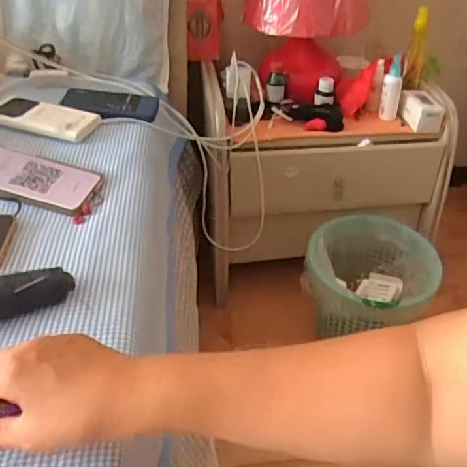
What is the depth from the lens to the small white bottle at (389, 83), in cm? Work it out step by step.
Edges: (397, 53), (386, 120)
Actual size parallel to the image plane ≈ 14.1 cm
Size in pixels = √((397 - 386)² + (120 - 53)²) = 68 px
Focal length ≈ 500 px
Distance from the camera = focal length · actual size / size in pixels = 500 · 14.1 / 68 = 103.7 cm
